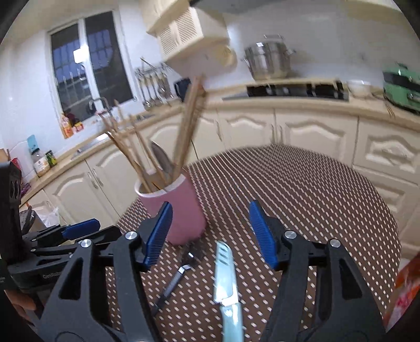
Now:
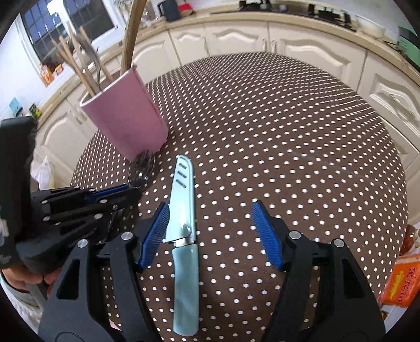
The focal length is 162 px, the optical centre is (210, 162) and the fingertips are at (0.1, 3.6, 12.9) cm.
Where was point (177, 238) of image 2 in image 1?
[222, 298]
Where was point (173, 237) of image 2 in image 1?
[219, 298]
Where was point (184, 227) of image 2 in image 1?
[228, 290]
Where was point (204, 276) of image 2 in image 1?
[249, 330]
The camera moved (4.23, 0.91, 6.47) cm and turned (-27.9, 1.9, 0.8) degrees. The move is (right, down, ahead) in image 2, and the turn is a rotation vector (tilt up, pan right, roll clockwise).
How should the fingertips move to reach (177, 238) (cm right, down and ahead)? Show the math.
Same point in image 1: (222, 298)
Lens distortion: too large to triangulate
Depth by eye ≈ 13.0 cm
Right of the camera ≈ -2.9 cm
Down from the camera ≈ 6.7 cm
From the fingertips = (right, down, depth) - fingertips = (-2.9, 6.7, 13.0) - (0.1, 3.6, 12.9) = (-3.0, 3.1, 0.1) cm
Between the fingers? no
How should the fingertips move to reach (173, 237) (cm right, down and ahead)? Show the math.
Same point in image 1: (219, 298)
Lens distortion: too large to triangulate
Depth by eye ≈ 13.1 cm
Right of the camera ≈ -3.3 cm
Down from the camera ≈ 6.7 cm
From the fingertips = (right, down, depth) - fingertips = (-3.3, 6.7, 13.1) - (0.1, 3.6, 12.9) = (-3.4, 3.1, 0.2) cm
Between the fingers? no
